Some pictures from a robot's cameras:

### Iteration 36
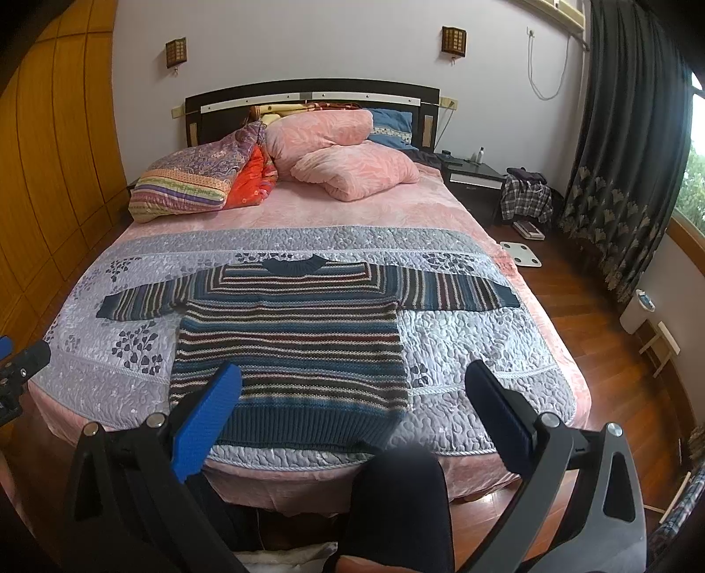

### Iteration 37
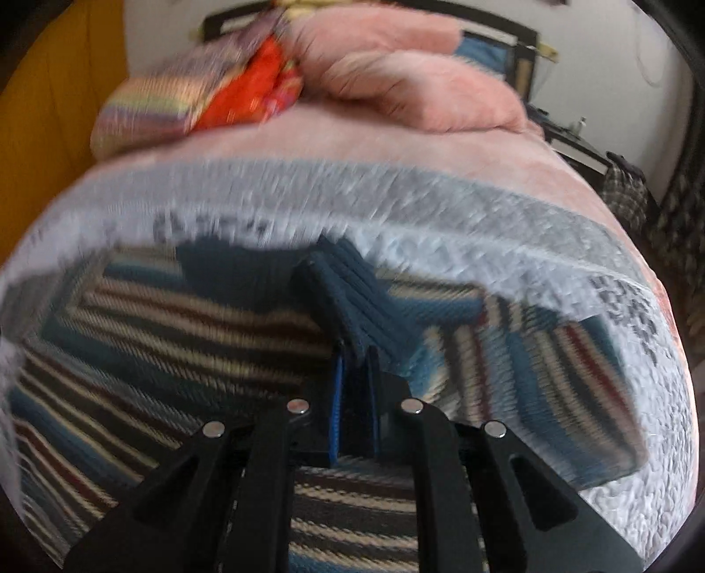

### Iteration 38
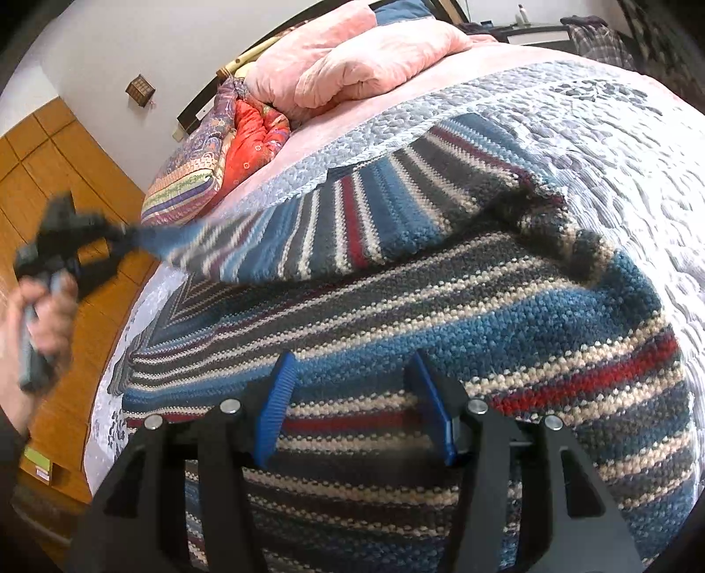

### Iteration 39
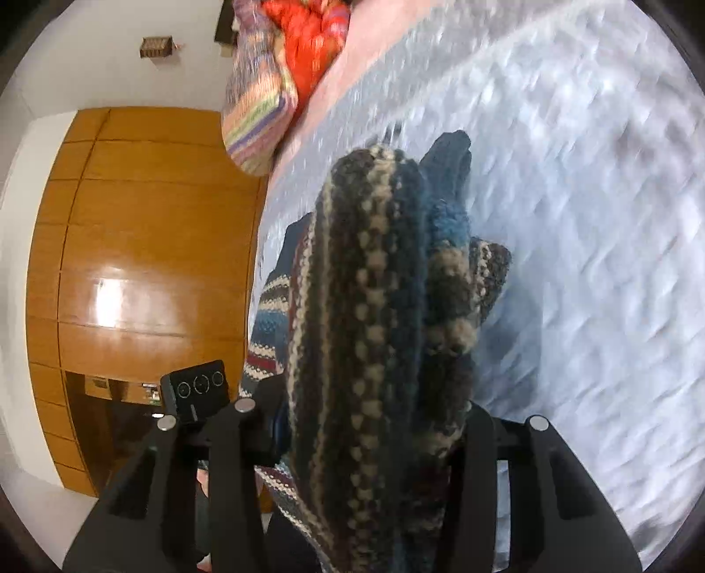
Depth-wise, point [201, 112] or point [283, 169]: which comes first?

Point [283, 169]

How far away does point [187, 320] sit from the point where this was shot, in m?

1.716 m

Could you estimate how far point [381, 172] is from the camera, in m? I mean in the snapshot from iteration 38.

0.249 m

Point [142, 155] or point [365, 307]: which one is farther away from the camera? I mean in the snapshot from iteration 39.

Point [142, 155]

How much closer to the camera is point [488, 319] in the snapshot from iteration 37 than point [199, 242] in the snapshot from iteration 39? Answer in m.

1.594 m

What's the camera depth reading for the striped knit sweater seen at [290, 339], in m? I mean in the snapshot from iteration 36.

0.592 m

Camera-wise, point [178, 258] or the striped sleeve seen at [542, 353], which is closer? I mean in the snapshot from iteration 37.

The striped sleeve seen at [542, 353]

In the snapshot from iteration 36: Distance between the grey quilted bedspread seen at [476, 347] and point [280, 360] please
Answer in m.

0.445 m

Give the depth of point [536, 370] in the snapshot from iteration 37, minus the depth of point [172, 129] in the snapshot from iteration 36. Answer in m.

-1.446 m

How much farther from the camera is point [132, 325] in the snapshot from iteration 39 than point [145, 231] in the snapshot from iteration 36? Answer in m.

0.532 m

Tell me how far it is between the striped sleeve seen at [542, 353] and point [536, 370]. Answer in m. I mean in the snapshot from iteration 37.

0.018 m

